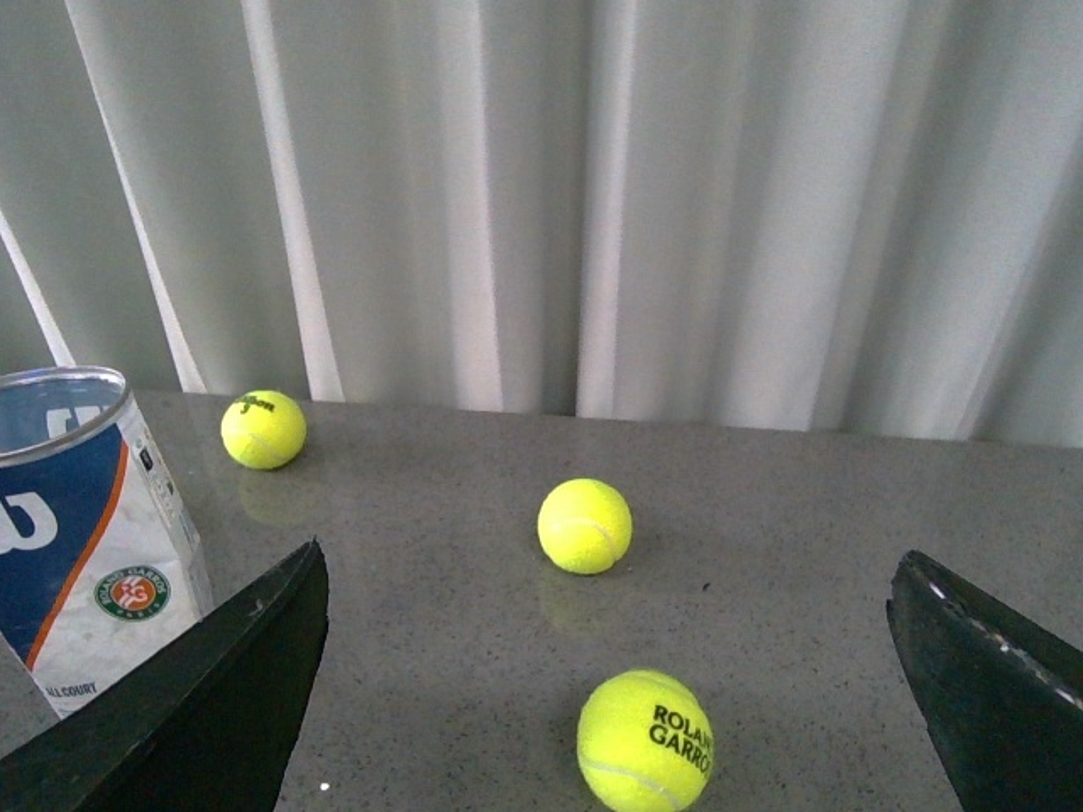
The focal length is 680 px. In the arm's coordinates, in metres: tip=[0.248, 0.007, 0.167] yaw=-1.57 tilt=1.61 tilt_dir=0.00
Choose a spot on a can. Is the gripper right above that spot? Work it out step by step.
Can: pixel (104, 570)
Spot straight below the gripper: below the picture
Error right in the picture ~ -0.189 m
Error up in the picture ~ 0.132 m
Picture right, in the arm's axes = (cos(yaw), sin(yaw)) = (cos(-1.57), sin(-1.57)) = (0.001, -1.000)
Picture up, in the arm's axes = (-sin(yaw), cos(yaw)) = (1.000, 0.001)
Move = error right * picture right + error up * picture up = -0.189 * (0.001, -1.000) + 0.132 * (1.000, 0.001) = (0.132, 0.189) m
Target = tip + move = (0.248, 0.007) + (0.132, 0.189) = (0.380, 0.196) m
Distance to move = sqrt(0.132**2 + 0.189**2) = 0.231 m
Lined up (within 0.02 m)? 0.231 >= 0.02, so no
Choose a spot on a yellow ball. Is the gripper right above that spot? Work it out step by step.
Yellow ball: pixel (645, 728)
Spot straight below the gripper: below the picture
Error right in the picture ~ 0.034 m
Error up in the picture ~ 0.125 m
Picture right, in the arm's axes = (cos(yaw), sin(yaw)) = (cos(-1.57), sin(-1.57)) = (0.001, -1.000)
Picture up, in the arm's axes = (-sin(yaw), cos(yaw)) = (1.000, 0.001)
Move = error right * picture right + error up * picture up = 0.034 * (0.001, -1.000) + 0.125 * (1.000, 0.001) = (0.125, -0.034) m
Target = tip + move = (0.248, 0.007) + (0.125, -0.034) = (0.373, -0.027) m
Distance to move = sqrt(0.125**2 + (-0.034)**2) = 0.130 m
Lined up (within 0.02 m)? 0.130 >= 0.02, so no
